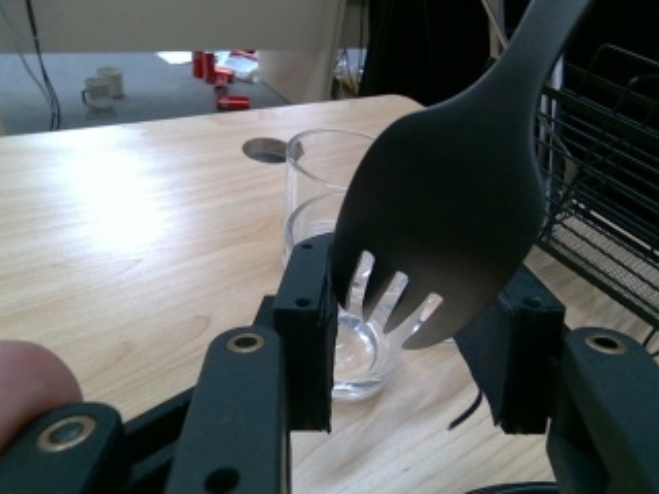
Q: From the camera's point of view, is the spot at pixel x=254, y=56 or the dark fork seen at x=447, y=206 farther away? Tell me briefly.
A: Probably the spot at pixel x=254, y=56.
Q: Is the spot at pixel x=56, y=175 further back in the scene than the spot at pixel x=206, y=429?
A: Yes.
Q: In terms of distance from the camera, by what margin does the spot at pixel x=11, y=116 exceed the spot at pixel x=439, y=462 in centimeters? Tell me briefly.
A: The spot at pixel x=11, y=116 is 143.2 cm farther back.
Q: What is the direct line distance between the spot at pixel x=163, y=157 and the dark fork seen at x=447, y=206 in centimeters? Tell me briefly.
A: Roughly 35.9 cm in a straight line.
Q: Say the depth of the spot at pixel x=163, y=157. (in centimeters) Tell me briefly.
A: The camera is 38.6 cm from the spot at pixel x=163, y=157.
